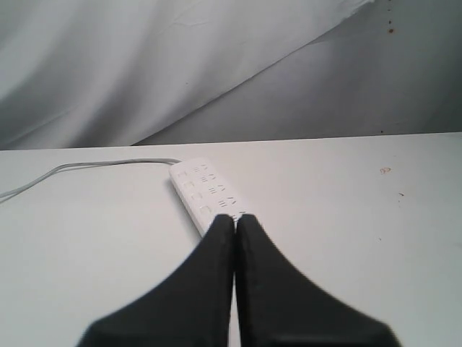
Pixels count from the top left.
how far ahead of the gripper tips is the power strip along its axis
36.1 centimeters
Which direction and how far sideways to align the fingertips with the power strip?
left 3.1 centimeters
